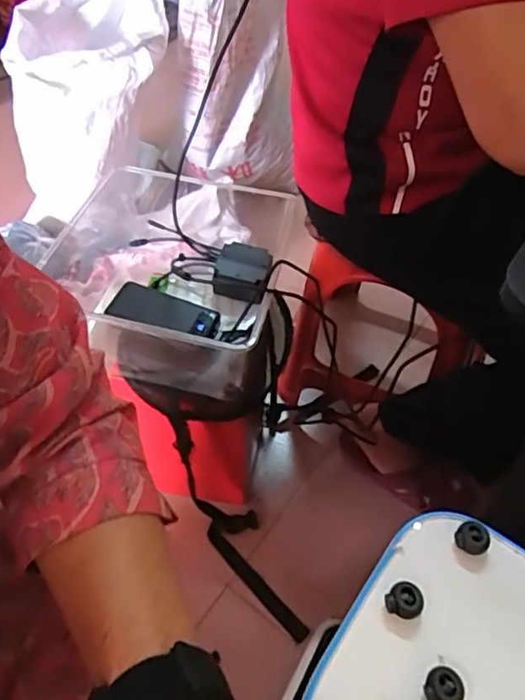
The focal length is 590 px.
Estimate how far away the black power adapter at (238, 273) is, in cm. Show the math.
Endpoints: (249, 245), (234, 300)
True size: about 8.7 cm
Size in the image = sqrt((249 - 234)^2 + (300 - 245)^2) = 57 px
Distance from the camera = focal length * true size / size in the image = 590 * 8.7 / 57 = 90.1 cm
